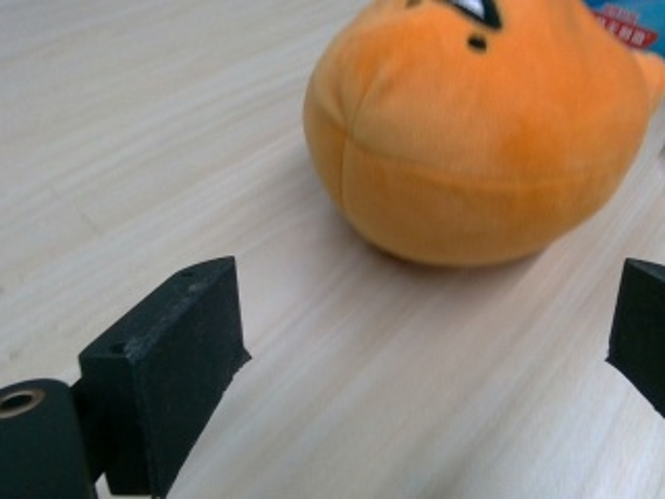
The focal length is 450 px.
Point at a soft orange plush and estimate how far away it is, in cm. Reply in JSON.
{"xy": [476, 136], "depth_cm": 13.7}
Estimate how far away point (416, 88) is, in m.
0.136
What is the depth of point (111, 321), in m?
0.174
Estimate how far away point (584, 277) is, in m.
0.206
